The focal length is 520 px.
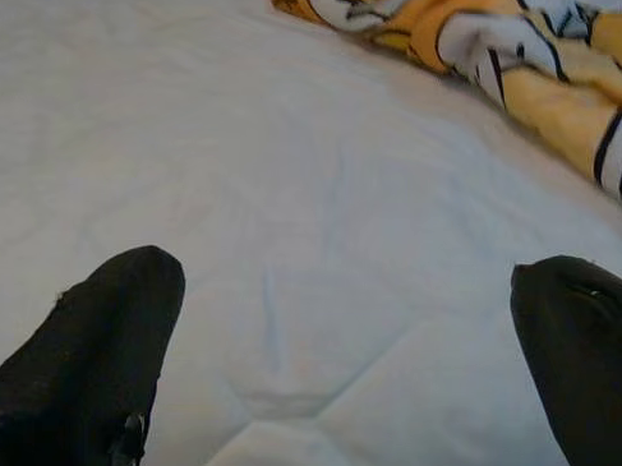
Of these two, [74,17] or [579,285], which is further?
[74,17]

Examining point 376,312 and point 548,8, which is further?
point 548,8

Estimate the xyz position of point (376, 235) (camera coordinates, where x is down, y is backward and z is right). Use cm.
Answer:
(0.2, -35.8, 4.5)

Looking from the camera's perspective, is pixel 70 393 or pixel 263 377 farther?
pixel 263 377

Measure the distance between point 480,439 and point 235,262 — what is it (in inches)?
7.23

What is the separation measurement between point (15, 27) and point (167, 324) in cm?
88.0

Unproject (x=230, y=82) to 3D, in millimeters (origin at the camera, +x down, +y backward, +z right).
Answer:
(-160, -561, -85)

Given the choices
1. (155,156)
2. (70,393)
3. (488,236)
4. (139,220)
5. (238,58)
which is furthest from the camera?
(238,58)

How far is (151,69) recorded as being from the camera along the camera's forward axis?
0.613m

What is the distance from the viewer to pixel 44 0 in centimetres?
87.8

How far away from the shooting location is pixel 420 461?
27.8 centimetres

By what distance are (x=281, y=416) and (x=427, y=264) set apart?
129 mm

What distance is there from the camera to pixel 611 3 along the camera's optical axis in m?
0.474

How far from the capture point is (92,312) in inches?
2.91

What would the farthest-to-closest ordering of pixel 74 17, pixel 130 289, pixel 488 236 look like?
pixel 74 17 > pixel 488 236 > pixel 130 289

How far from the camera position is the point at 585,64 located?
40.1 centimetres

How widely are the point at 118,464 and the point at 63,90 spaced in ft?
2.019

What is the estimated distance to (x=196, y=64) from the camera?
0.608 m

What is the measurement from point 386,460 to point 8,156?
43.8cm

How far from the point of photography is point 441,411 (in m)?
0.282

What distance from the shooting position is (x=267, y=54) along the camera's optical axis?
1.990ft

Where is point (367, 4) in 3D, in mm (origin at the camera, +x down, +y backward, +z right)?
(-244, -564, 60)

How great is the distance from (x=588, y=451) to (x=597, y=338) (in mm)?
16
